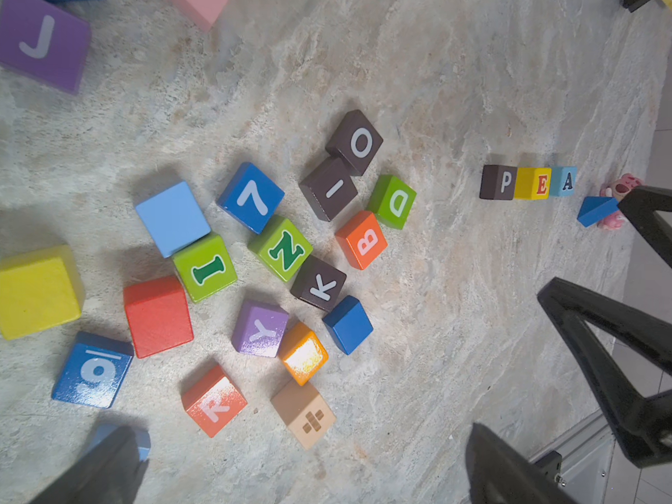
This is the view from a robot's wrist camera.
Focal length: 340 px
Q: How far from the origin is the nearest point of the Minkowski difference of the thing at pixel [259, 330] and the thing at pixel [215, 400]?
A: 14 mm.
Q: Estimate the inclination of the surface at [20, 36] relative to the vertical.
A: 88 deg.
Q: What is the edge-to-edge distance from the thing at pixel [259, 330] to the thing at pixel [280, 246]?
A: 18 mm.
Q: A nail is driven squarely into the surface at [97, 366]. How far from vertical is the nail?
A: 1 deg.
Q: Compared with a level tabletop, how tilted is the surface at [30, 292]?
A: 1 deg.
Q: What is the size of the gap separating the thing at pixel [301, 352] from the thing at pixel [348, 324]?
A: 11 mm.
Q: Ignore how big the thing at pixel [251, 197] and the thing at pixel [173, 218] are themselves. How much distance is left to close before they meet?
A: 12 mm.
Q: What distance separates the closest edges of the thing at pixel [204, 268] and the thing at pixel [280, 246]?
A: 16 mm.
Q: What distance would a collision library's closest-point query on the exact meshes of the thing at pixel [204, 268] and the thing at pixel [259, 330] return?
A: 22 mm.
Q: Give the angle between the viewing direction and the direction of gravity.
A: 36 deg.
